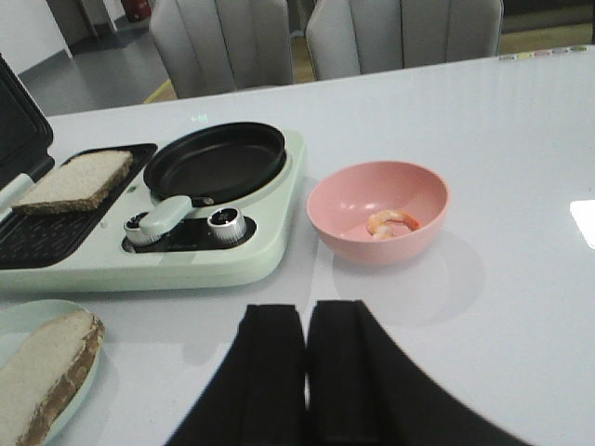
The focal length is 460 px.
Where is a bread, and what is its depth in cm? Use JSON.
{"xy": [77, 186], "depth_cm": 53.7}
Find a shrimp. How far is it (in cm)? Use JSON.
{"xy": [376, 227], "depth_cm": 46.1}
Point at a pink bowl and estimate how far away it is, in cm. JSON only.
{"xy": [358, 190], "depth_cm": 48.3}
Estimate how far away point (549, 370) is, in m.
0.323
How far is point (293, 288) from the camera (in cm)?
43.5
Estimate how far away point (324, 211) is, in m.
0.458
